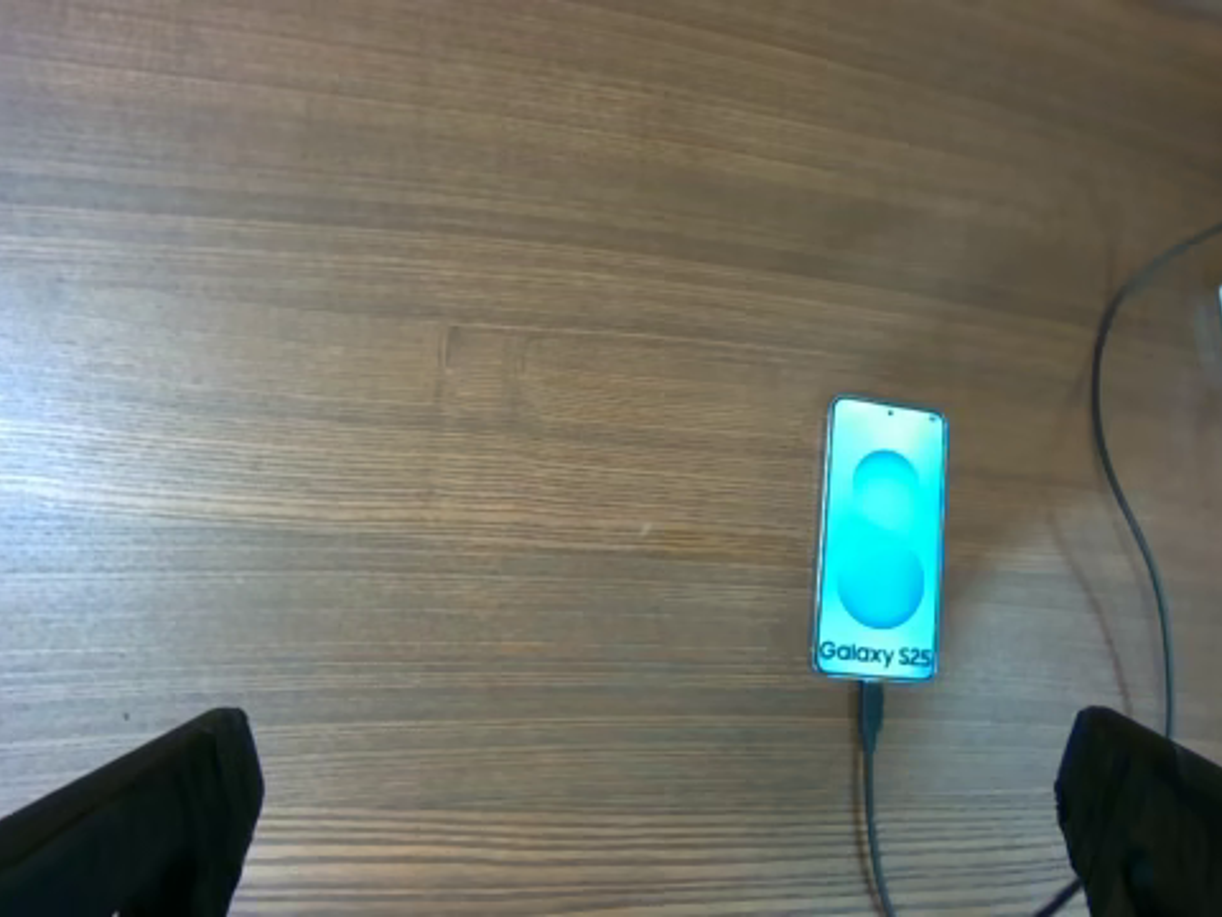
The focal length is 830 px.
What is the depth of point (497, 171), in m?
0.418
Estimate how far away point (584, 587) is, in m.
0.399
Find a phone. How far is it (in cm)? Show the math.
Pixel: (877, 615)
Endpoints: (873, 679), (886, 404)
Apparent span = √((886 − 873)² + (679 − 404)²) = 275 px
Real span ≈ 14.5 cm
Depth = focal length × real span ÷ apparent span = 830 × 14.5 ÷ 275 = 43.8 cm
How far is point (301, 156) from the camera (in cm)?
39.3
